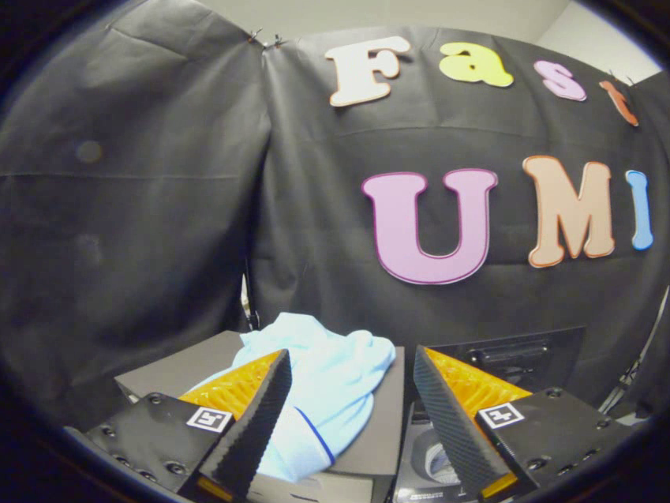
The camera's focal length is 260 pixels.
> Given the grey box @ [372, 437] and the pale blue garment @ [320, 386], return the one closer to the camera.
the grey box
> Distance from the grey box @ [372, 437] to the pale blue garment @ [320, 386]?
about 9.6 centimeters
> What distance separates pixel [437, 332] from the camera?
about 56.1 centimeters
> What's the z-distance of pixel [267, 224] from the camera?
about 63.8 centimeters
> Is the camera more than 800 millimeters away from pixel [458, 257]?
no
